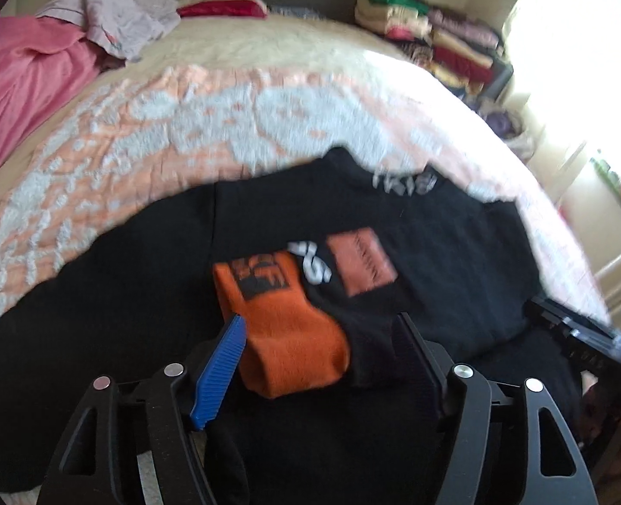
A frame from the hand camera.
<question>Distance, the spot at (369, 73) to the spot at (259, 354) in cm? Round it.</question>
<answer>68 centimeters.</answer>
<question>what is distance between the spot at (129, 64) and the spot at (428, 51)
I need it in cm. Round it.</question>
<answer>148 centimeters.</answer>
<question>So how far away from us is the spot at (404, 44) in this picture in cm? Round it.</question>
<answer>108 centimeters.</answer>
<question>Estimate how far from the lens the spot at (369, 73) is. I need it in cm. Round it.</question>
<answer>55 centimeters.</answer>
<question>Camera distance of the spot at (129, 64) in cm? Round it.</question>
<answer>37 centimeters.</answer>
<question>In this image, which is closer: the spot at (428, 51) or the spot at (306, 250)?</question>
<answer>The spot at (306, 250).</answer>
